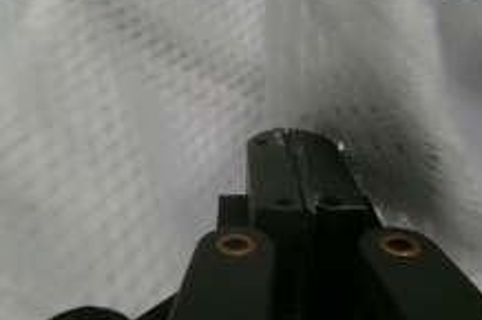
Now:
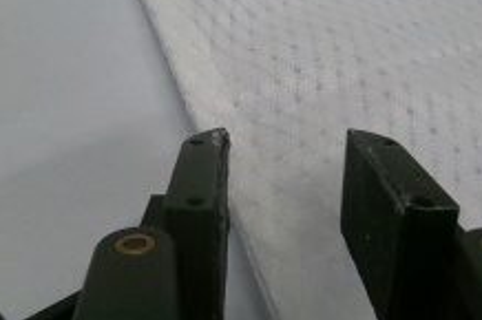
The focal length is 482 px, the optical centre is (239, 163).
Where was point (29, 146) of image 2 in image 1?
out of view
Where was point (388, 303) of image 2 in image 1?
on the gripper
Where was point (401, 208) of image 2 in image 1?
on the gripper
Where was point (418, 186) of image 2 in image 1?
on the gripper
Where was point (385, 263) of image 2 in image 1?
on the gripper
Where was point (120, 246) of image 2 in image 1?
on the gripper
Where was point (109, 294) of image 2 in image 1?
on the gripper
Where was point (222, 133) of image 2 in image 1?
on the gripper
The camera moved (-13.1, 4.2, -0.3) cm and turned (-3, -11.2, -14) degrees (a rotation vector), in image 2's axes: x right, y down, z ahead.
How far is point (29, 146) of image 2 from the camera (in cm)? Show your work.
In image 1: out of view, so can't triangulate
Estimated depth ~ 13.3 cm
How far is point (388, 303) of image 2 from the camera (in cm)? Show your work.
In image 1: it moves with the camera, so can't triangulate
Estimated depth ~ 7.9 cm
